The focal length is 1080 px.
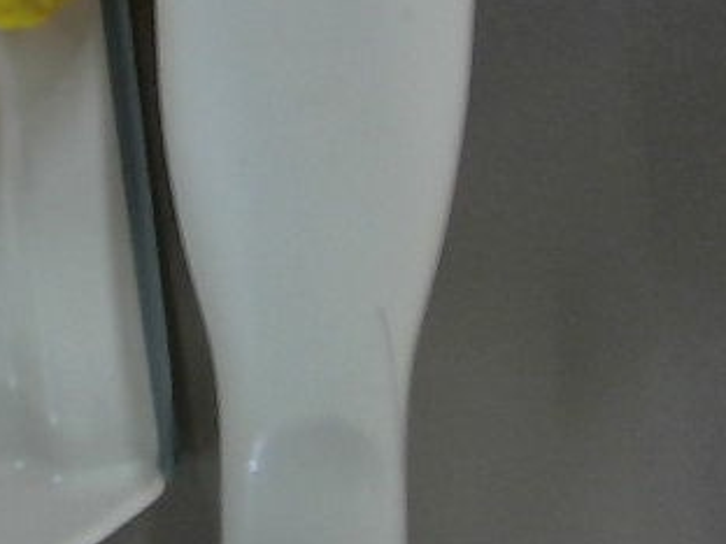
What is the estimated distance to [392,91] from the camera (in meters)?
0.13

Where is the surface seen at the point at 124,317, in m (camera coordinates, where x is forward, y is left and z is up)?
(0.198, 0.044, -0.009)

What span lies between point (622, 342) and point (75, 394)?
0.10 m

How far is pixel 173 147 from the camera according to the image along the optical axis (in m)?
0.13

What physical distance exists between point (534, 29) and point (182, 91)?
8.4cm

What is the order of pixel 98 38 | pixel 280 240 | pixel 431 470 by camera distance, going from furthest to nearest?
pixel 431 470 → pixel 98 38 → pixel 280 240

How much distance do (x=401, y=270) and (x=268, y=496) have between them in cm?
3.1

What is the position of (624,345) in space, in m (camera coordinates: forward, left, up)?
(0.201, -0.046, -0.012)

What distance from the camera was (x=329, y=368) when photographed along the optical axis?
5.14 inches

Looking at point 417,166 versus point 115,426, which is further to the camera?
point 115,426

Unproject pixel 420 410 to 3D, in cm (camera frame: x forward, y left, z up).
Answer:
(20.4, -1.0, -2.5)

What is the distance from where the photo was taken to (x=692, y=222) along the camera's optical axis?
196 millimetres

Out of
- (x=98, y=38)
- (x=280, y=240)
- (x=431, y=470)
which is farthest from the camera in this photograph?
(x=431, y=470)

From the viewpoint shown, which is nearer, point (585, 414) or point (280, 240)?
point (280, 240)

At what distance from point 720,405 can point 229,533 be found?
105mm

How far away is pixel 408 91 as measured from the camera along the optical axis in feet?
0.41

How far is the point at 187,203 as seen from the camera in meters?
0.13

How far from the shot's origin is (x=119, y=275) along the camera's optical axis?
19.6 centimetres

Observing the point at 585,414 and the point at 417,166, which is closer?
the point at 417,166

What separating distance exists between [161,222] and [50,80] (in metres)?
0.03

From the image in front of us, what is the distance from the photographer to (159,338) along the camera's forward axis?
0.20 m

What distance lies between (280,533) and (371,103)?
0.05m

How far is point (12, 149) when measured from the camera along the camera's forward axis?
18.9cm
